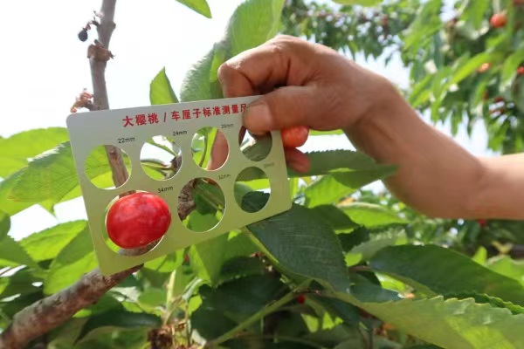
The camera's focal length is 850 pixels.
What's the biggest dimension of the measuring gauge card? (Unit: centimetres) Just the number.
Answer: 11.9
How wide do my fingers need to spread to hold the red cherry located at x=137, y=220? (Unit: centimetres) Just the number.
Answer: 3.4
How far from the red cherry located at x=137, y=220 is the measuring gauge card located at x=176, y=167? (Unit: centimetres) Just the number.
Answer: 8.6
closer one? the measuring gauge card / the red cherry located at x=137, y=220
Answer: red cherry
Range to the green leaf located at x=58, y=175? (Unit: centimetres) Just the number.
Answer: 49.6
